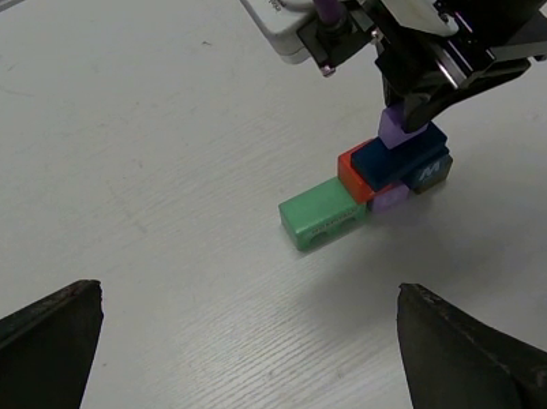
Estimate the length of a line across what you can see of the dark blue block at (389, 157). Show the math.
True span ≈ 6.2 cm
Edge pixels: (361, 175), (438, 128)
Span in the image = √((438 − 361)² + (175 − 128)²) = 90 px
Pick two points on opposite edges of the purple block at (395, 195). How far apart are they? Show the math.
True span ≈ 3.2 cm
Edge pixels: (370, 208), (409, 189)
Span in the image = √((409 − 370)² + (208 − 189)²) = 43 px
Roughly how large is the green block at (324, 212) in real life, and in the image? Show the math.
True span ≈ 5.4 cm
Edge pixels: (287, 231), (353, 198)
Span in the image = √((353 − 287)² + (231 − 198)²) = 74 px
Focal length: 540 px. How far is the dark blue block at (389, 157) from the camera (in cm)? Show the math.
Distance from the camera = focal length × true span / span in the image = 540 × 6.2 / 90 = 37.2 cm
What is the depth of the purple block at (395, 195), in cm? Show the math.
Distance from the camera = focal length × true span / span in the image = 540 × 3.2 / 43 = 40.2 cm
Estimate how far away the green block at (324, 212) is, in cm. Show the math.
Distance from the camera = focal length × true span / span in the image = 540 × 5.4 / 74 = 39.4 cm
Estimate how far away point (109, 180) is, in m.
0.462
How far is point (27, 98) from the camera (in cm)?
50.9
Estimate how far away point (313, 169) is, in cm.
44.3
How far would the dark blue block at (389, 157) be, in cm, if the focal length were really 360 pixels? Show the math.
Distance from the camera = focal length × true span / span in the image = 360 × 6.2 / 90 = 24.8 cm
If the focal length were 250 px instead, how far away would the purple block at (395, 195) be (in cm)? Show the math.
Distance from the camera = focal length × true span / span in the image = 250 × 3.2 / 43 = 18.6 cm
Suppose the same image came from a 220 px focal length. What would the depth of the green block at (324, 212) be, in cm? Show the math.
Distance from the camera = focal length × true span / span in the image = 220 × 5.4 / 74 = 16.1 cm
